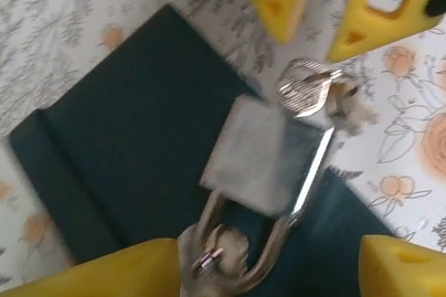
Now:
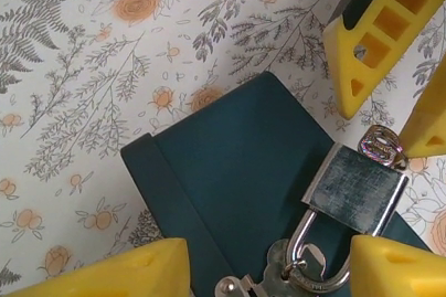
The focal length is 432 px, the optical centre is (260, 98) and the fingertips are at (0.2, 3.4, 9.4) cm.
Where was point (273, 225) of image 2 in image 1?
[181, 210]
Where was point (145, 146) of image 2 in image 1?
[32, 127]
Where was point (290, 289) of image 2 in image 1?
[203, 289]
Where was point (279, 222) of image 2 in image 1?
[188, 205]
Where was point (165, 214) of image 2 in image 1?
[57, 213]
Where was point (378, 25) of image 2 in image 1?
out of view
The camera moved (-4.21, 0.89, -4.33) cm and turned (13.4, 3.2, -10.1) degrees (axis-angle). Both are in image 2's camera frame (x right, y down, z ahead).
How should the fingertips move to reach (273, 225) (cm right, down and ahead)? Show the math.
Match in image 1: (181, 210)
Lens distortion: small
With the camera's turn undone = (181, 210) rotated by (-13.4, -3.2, 10.1) degrees = (117, 309)
Parallax in x = 117 − 273 = -156 px
Pixels from centre = 117 − 260 = -143 px
Depth = (focal length × move right − pixels from centre × move ahead) ÷ parallax = (432 × (-4.21) − (-143) × (-4.33)) ÷ (-156) = (-1818.72 − 619.19) ÷ (-156) = -2437.91 ÷ (-156) = 15.6 cm
Right of the camera = (x − centre x) × depth ÷ focal length = (273 − 260) × 15.6 ÷ 432 = 0.5 cm
Down from the camera = (y − centre y) × depth ÷ focal length = (225 − 98) × 15.6 ÷ 432 = 4.6 cm
Offset = (right, down, depth) − fingertips = (0.5, 4.6, 15.6) − (0.2, 3.4, 9.4) = (0.3, 1.2, 6.2) cm
If I closed now, would that point be between the fingertips? no
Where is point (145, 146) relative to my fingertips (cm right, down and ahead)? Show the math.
Match in image 1: (32, 127)
Lens distortion: small
With the camera's turn undone = (32, 127) rotated by (-13.4, -3.2, 10.1) degrees = (-19, 188)
Parallax in x = -19 − 145 = -164 px
Pixels from centre = -19 − 260 = -279 px
Depth = (focal length × move right − pixels from centre × move ahead) ÷ parallax = (432 × (-4.21) − (-279) × (-4.33)) ÷ (-164) = (-1818.72 − 1208.07) ÷ (-164) = -3026.79 ÷ (-164) = 18.5 cm
Right of the camera = (x − centre x) × depth ÷ focal length = (145 − 260) × 18.5 ÷ 432 = -4.9 cm
Down from the camera = (y − centre y) × depth ÷ focal length = (146 − 98) × 18.5 ÷ 432 = 2.1 cm
Offset = (right, down, depth) − fingertips = (-4.9, 2.1, 18.5) − (0.2, 3.4, 9.4) = (-5.1, -1.3, 9.1) cm
If I closed now, would that point be between the fingertips? no
